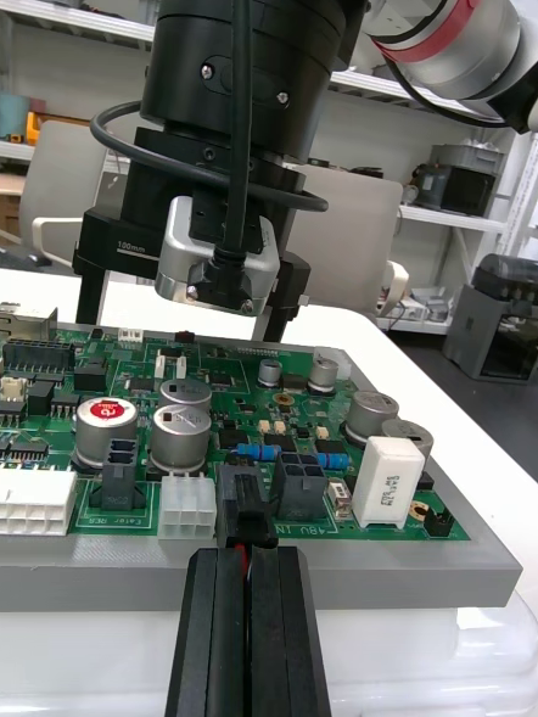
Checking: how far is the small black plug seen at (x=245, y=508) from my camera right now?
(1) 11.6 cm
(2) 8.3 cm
(1)
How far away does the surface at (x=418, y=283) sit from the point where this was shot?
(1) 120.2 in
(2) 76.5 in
(1)
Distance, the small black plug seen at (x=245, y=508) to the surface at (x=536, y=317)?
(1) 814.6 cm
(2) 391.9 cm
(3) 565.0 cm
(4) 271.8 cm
(4)
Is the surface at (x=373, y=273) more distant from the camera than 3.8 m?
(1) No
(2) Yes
(1)
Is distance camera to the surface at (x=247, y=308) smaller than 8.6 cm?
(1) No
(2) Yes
(1)
